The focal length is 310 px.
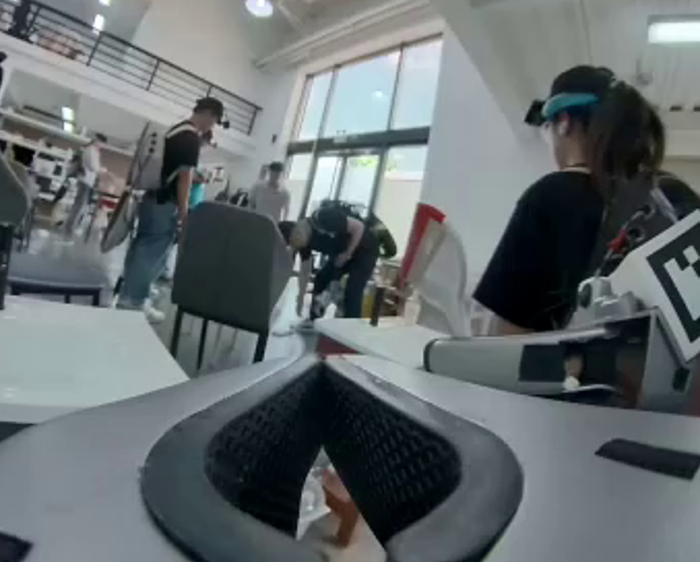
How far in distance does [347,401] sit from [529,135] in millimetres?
3681

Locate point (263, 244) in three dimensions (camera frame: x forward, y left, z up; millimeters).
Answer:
(1006, 286, 114)

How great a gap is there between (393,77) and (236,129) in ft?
11.028

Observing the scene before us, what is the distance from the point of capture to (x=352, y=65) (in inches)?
188.91

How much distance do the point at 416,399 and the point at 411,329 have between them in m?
1.418

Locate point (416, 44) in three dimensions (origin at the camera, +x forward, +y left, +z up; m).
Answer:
(4.017, -1.163, 3.654)

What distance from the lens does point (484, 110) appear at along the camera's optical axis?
3.208 m

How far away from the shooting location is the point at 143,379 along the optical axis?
474mm

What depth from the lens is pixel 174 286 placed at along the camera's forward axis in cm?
103.7

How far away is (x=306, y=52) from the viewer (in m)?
4.861

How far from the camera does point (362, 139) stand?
4.582 metres

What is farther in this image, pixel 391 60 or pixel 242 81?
pixel 242 81

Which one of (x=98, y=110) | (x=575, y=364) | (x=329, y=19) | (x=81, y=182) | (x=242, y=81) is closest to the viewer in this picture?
(x=575, y=364)

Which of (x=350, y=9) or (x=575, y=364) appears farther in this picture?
(x=350, y=9)

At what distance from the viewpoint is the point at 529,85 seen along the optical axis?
2369 mm

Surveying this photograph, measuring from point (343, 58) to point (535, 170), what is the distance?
4006 millimetres

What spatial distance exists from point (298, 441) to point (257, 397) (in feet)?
0.089

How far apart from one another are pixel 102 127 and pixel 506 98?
6.001 meters

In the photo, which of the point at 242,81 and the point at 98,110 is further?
the point at 242,81

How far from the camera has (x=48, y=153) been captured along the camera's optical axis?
10.613 feet

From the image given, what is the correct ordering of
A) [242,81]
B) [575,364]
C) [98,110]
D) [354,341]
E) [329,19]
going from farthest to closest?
[242,81] → [329,19] → [98,110] → [354,341] → [575,364]

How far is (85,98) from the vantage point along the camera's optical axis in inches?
133.44

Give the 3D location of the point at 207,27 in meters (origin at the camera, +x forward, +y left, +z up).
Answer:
(4.279, 2.683, 4.725)
